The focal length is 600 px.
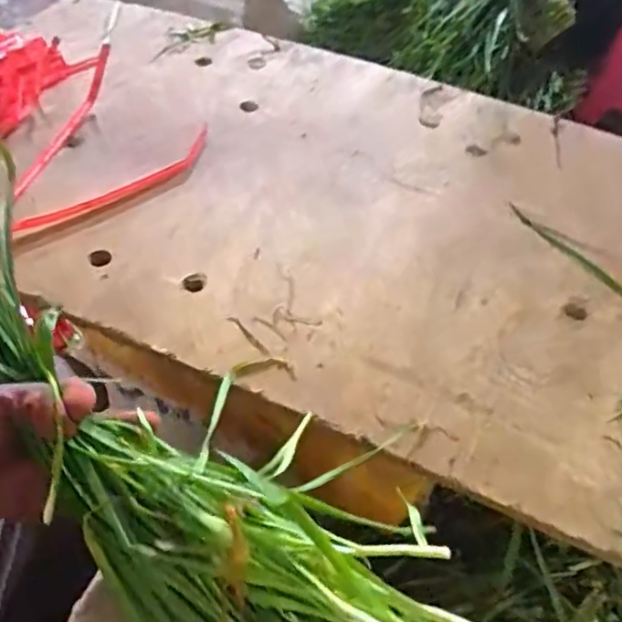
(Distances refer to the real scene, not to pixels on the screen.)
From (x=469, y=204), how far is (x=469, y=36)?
31.65 inches

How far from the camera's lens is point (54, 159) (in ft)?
2.133

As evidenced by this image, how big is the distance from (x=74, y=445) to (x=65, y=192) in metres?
0.350

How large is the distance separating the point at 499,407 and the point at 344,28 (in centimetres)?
135.7

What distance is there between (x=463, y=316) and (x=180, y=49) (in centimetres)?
52.6

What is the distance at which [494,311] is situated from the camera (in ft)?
1.838

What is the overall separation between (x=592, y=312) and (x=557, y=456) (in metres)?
0.159

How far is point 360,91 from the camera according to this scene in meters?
0.783

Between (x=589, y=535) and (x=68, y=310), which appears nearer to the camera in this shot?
(x=589, y=535)

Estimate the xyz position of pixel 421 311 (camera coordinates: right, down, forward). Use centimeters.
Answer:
(9.8, 0.5, 55.3)

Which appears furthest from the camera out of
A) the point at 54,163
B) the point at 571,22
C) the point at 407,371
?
the point at 571,22

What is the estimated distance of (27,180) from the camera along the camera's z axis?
628 mm

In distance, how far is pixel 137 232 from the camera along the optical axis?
23.36 inches

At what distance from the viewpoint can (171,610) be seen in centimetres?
32.9

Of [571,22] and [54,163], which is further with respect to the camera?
[571,22]

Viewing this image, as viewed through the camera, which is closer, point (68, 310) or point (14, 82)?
point (68, 310)

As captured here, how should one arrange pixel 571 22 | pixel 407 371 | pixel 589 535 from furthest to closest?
1. pixel 571 22
2. pixel 407 371
3. pixel 589 535

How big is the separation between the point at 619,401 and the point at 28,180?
60.1 centimetres

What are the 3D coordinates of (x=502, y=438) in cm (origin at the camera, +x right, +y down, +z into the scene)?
(15.2, 10.5, 48.0)

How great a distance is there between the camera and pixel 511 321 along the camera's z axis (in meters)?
0.554

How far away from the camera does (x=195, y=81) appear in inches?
30.03

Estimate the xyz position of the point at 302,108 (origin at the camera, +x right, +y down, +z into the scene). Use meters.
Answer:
(-0.013, -0.233, 0.749)

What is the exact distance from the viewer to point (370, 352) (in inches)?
20.51
